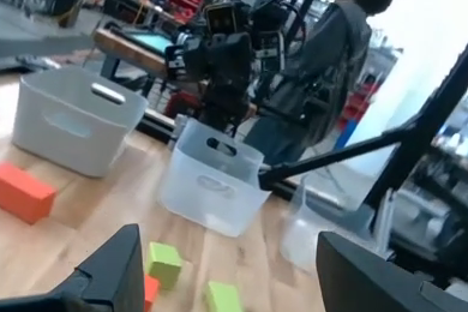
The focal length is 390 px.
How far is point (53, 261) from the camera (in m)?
0.340
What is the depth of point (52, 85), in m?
0.559
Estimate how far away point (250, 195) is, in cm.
50.3
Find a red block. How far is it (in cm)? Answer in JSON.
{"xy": [12, 190], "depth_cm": 36.1}
